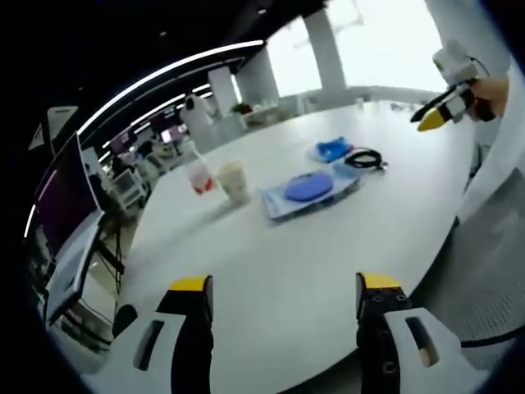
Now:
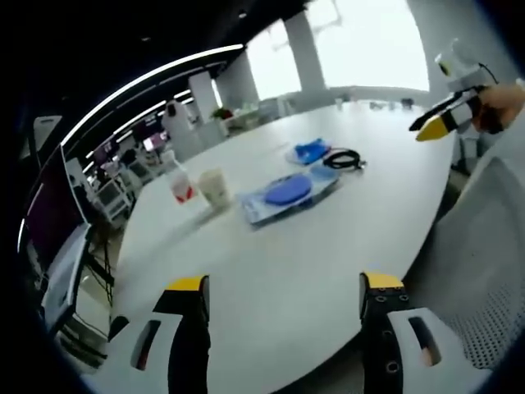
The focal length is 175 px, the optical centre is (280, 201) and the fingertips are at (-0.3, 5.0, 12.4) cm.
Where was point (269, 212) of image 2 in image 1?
[289, 208]
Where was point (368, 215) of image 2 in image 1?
[389, 216]
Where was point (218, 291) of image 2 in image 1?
[231, 286]
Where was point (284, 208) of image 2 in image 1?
[304, 205]
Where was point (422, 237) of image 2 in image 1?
[440, 243]
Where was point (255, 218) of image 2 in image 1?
[275, 213]
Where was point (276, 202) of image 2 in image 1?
[296, 198]
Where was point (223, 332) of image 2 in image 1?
[228, 331]
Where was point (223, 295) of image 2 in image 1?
[233, 290]
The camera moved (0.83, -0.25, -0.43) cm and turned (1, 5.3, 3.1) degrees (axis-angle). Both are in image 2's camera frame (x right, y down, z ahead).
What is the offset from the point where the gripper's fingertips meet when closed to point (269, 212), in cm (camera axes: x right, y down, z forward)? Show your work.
Match in image 1: (289, 208)
Lens distortion: small
Corrected for the turn = (289, 208) rotated by (-1, -5.3, -3.1) degrees = (273, 211)
Parallax in x = 273 - 269 = 4 px, too small to triangulate
Estimated depth ≈ 33.2 cm
Right of the camera = (x - centre x) · depth / focal length = (269 - 280) · 33.2 / 175 = -2.1 cm
Down from the camera = (y - centre y) · depth / focal length = (212 - 201) · 33.2 / 175 = 2.1 cm
From the fingertips = (right, down, depth) - fingertips = (-2.1, 2.1, 33.2) - (-0.3, 5.0, 12.4) = (-1.8, -2.9, 20.8) cm
Between the fingers? no
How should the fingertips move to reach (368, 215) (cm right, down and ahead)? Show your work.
Match in image 1: (389, 216)
Lens distortion: too large to triangulate
Estimated depth ≈ 27.1 cm
Right of the camera ≈ 15.2 cm
Down from the camera ≈ 2.3 cm
From the fingertips = (right, down, depth) - fingertips = (15.2, 2.3, 27.1) - (-0.3, 5.0, 12.4) = (15.5, -2.7, 14.7) cm
Between the fingers? no
